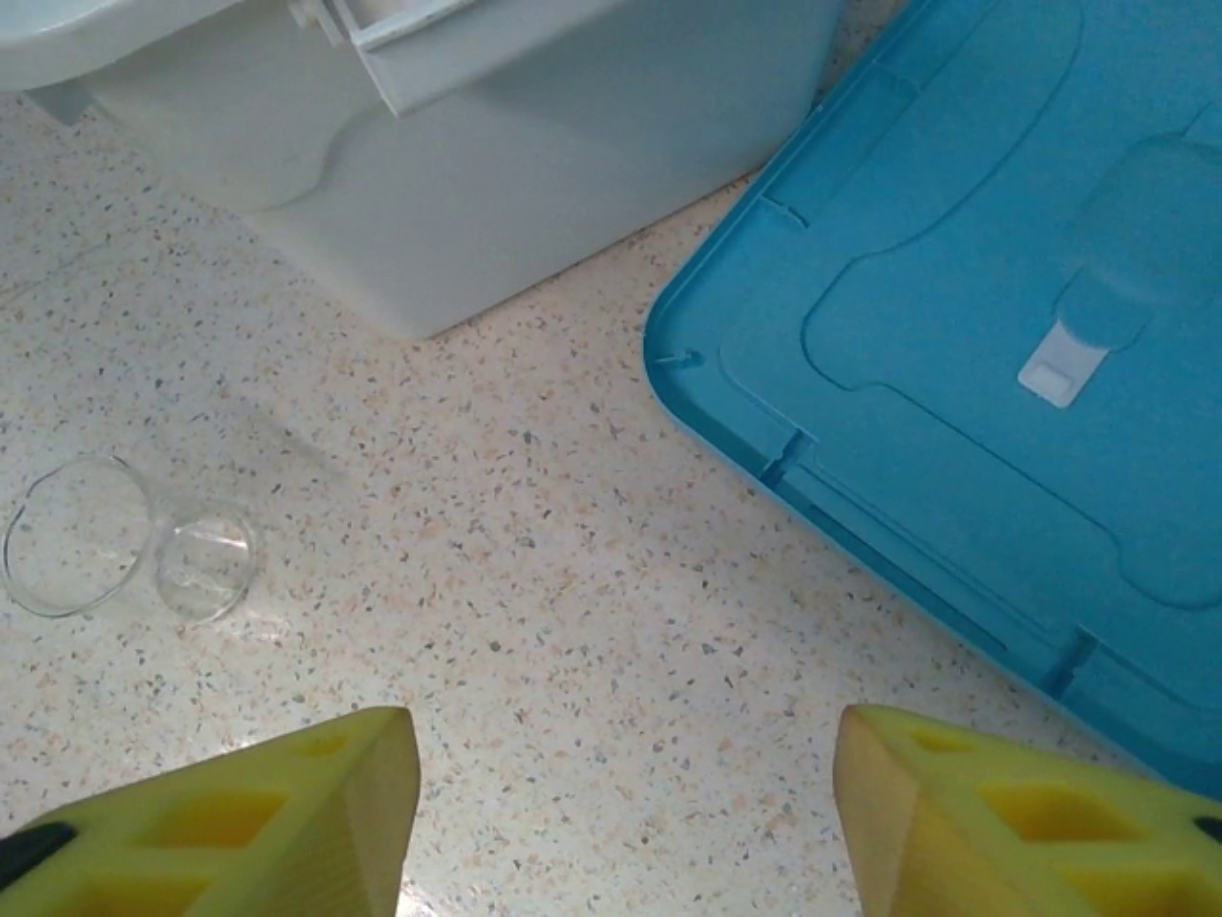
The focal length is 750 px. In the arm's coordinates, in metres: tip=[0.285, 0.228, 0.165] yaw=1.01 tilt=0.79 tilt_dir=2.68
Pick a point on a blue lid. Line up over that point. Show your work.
Blue lid: pixel (944, 329)
Where the gripper would land: (672, 731)
Gap right in the picture ≈ 0.098 m
Gap up in the picture ≈ 0.131 m
Picture right, in the arm's axes = (cos(yaw), sin(yaw)) = (cos(1.01), sin(1.01)) = (0.532, 0.847)
Picture up, in the arm's axes = (-sin(yaw), cos(yaw)) = (-0.847, 0.532)
Move = gap right × picture right + gap up × picture up = 0.098 × (0.532, 0.847) + 0.131 × (-0.847, 0.532) = (-0.059, 0.153) m
New position = tip + move = (0.285, 0.228) + (-0.059, 0.153) = (0.226, 0.381) m
Distance to move = √((-0.059)² + 0.153²) = 0.164 m
Lined up before moving (within 0.02 m)? 0.164 ≥ 0.02, so no
